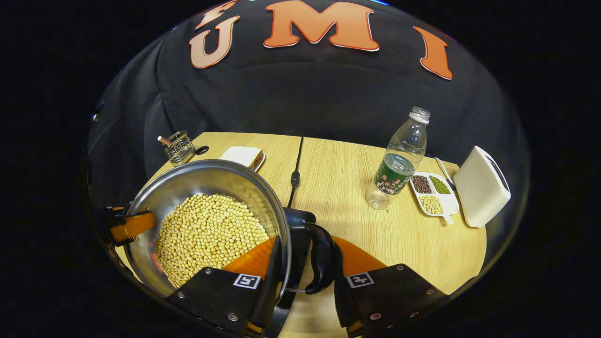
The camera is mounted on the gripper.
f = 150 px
The image puts the wooden table at pixel (x=347, y=188) at a depth of 36 cm.
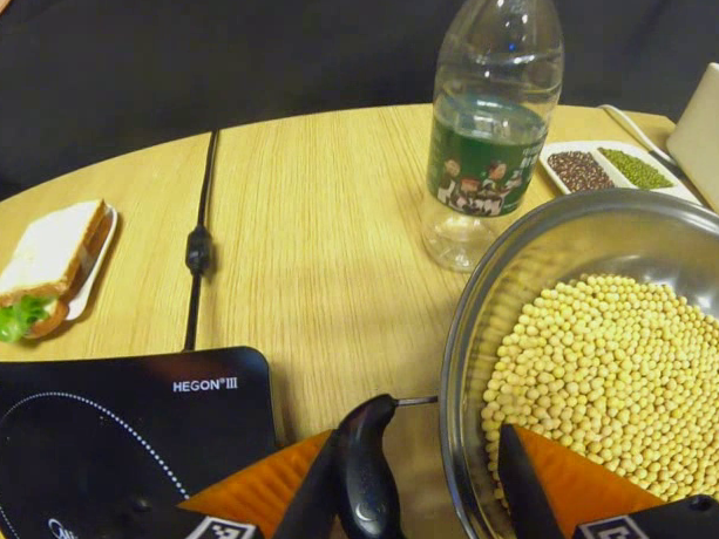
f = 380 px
The image puts the bottle at pixel (x=493, y=109) at a depth of 15 cm.
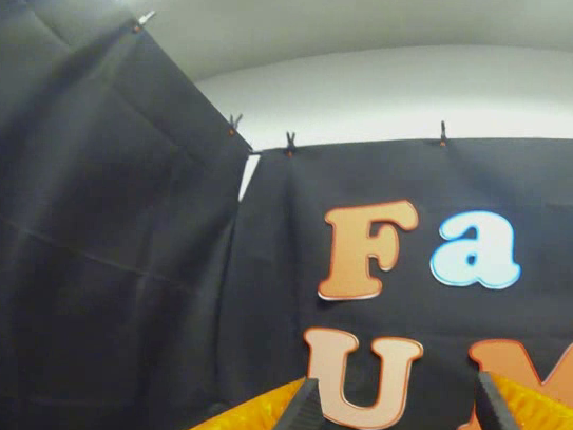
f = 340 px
The image puts pixel (x=116, y=303) at a depth of 76 cm.
